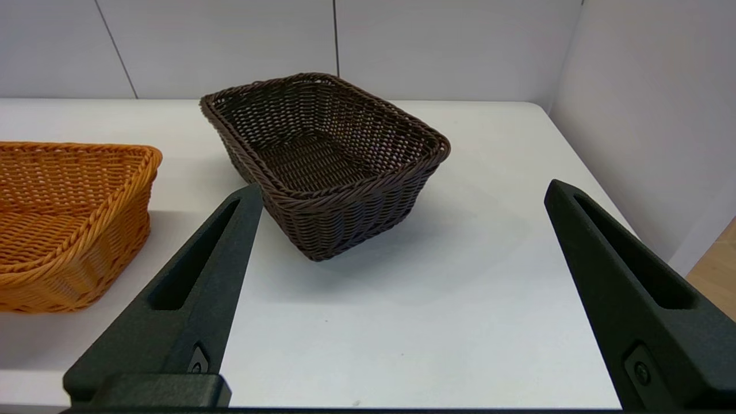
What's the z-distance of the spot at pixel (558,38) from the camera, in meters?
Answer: 0.581 m
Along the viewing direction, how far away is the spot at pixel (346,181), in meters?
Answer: 0.458 m
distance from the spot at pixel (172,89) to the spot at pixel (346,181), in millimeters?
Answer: 440 mm
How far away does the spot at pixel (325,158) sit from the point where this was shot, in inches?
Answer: 19.6 in
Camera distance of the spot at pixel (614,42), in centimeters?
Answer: 46.9 cm
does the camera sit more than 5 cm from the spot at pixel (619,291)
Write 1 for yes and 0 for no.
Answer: 1
